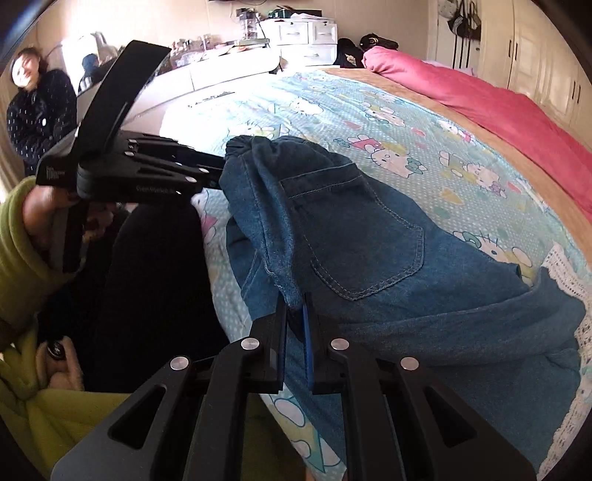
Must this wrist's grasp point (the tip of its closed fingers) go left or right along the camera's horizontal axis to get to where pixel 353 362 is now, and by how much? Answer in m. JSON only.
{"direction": "right", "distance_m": 0.018}

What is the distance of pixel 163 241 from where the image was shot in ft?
0.687

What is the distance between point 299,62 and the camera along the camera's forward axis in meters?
1.254

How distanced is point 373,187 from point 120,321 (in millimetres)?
274

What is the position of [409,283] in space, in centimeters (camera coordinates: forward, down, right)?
(14.6, 2.9, 8.3)

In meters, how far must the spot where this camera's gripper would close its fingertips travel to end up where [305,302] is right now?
0.023

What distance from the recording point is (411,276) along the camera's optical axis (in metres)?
0.150

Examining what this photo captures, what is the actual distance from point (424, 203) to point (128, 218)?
0.347m

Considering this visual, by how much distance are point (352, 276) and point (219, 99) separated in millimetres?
625

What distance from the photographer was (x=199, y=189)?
0.473 ft

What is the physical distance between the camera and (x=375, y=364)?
0.206 ft

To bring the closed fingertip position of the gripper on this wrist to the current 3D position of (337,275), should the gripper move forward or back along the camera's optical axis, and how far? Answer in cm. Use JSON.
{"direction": "forward", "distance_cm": 2.5}

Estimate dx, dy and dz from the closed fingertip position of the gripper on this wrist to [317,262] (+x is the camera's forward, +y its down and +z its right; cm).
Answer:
(2.8, -2.3, 1.5)

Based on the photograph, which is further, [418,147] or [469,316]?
[418,147]

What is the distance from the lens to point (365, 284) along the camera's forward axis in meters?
0.150

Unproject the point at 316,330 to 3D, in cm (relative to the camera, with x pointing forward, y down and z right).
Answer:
(8.7, 3.5, 0.9)

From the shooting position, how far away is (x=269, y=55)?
3.672 feet

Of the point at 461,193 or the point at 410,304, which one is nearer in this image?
the point at 410,304

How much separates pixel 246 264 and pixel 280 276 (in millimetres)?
66

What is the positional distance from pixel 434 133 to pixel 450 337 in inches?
16.20

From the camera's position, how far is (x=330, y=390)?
6.3cm

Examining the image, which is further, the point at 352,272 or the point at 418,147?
the point at 418,147

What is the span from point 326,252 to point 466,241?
16.1 centimetres

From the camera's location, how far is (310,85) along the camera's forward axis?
1.824ft

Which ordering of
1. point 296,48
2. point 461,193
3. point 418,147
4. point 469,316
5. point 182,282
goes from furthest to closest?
point 296,48 → point 418,147 → point 461,193 → point 182,282 → point 469,316

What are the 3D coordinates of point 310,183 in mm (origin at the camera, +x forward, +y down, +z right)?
(173, -47, 13)

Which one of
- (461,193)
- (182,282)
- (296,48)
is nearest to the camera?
(182,282)
